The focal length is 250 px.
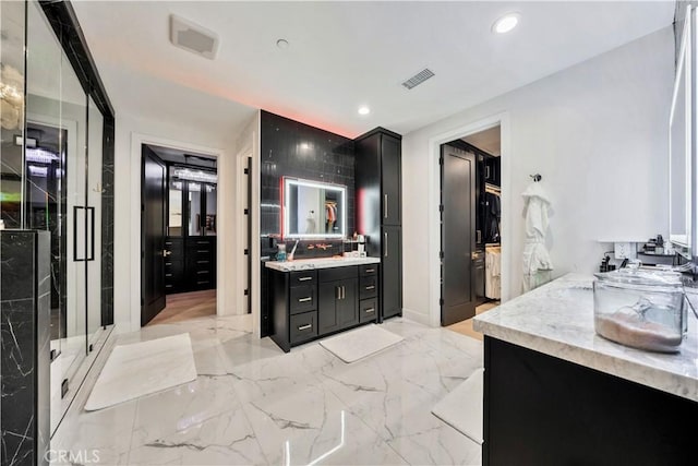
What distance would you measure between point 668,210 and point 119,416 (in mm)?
3958

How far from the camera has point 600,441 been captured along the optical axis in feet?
2.08

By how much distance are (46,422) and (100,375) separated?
1025 mm

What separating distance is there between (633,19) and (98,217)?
16.6 ft

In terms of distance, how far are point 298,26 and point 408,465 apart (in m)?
2.80

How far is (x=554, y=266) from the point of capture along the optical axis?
2.24 m

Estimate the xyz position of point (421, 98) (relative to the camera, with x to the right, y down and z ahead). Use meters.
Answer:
(0.78, -1.44, 2.71)

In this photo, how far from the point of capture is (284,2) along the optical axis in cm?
159

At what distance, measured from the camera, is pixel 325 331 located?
287cm

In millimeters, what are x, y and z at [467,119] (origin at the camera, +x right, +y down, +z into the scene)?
(1363, -1307, 2896)

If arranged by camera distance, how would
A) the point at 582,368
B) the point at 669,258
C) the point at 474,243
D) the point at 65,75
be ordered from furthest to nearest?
the point at 474,243
the point at 65,75
the point at 669,258
the point at 582,368

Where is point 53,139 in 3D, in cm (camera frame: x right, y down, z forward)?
(-241, -77, 206)

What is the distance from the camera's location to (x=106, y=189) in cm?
299

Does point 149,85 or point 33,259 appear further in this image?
point 149,85

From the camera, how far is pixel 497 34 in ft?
6.02

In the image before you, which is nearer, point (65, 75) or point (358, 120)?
point (65, 75)

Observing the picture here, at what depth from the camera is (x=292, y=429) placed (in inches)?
61.6

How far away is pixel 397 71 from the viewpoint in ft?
7.39

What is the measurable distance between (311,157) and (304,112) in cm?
55

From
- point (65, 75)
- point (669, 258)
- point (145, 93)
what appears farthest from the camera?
point (145, 93)

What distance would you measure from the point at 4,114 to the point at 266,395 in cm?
237

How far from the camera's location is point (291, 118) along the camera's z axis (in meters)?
3.16

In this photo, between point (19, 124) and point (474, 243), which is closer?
point (19, 124)
